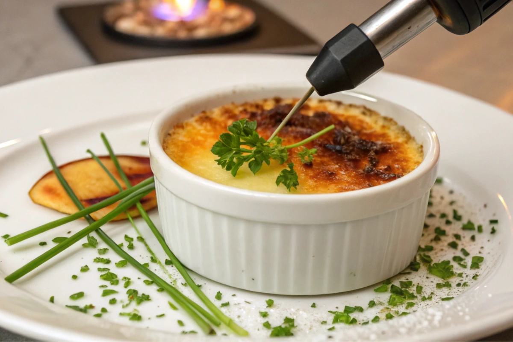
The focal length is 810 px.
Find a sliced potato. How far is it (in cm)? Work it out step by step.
Location: (92, 185)
Opposite edges: (28, 193), (151, 175)
Span in the image = √((151 − 28)² + (193 − 175)²) = 124 px
Physical span ≈ 4.7 cm
Distance = focal length × physical span ÷ span in the image = 810 × 4.7 ÷ 124 = 30.7 cm
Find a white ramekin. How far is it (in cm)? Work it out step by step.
Location: (290, 219)
Opposite edges: (159, 203), (421, 223)
Span in the image = √((421 − 159)² + (223 − 203)²) = 263 px
Physical span ≈ 8.1 cm
Distance = focal length × physical span ÷ span in the image = 810 × 8.1 ÷ 263 = 24.9 cm
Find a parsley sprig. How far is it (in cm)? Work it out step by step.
Location: (259, 151)
Opposite edges: (213, 145), (313, 159)
Span in the image = √((313 − 213)² + (159 − 145)²) = 101 px
Physical span ≈ 3.2 cm
Distance = focal length × physical span ÷ span in the image = 810 × 3.2 ÷ 101 = 25.7 cm
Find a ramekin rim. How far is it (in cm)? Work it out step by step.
Location: (285, 197)
Opposite edges: (148, 137), (435, 164)
Span in the image = √((435 − 148)² + (164 − 137)²) = 288 px
Physical span ≈ 9.1 cm
Distance = focal length × physical span ÷ span in the image = 810 × 9.1 ÷ 288 = 25.6 cm
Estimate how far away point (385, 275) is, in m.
0.261
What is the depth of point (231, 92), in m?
0.309
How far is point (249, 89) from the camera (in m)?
0.313
